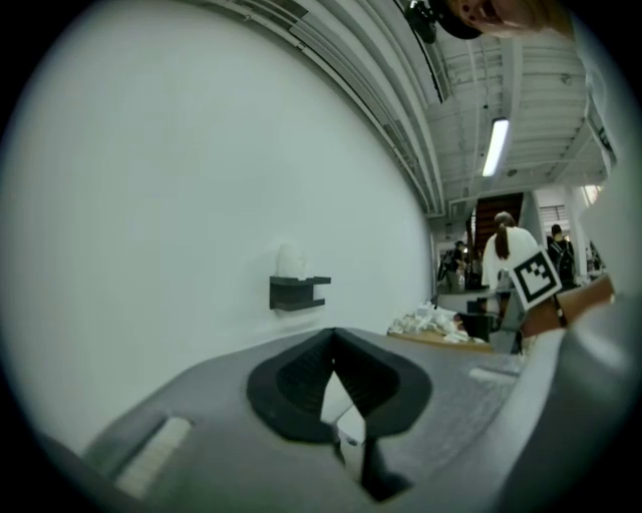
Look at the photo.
The camera's distance to the roll near (290, 262) comes out to 50 cm.
Of the spot at pixel (315, 215) and the spot at pixel (251, 294), the one with the larger depth is the spot at pixel (315, 215).
Looking through the camera, the spot at pixel (259, 163) is about 44 cm away.
A straight line from the spot at pixel (212, 341) to the roll near (290, 262) would be 33 cm long.
From the camera's viewpoint, the closer of the spot at pixel (337, 158) and the spot at pixel (212, 341) is the spot at pixel (212, 341).
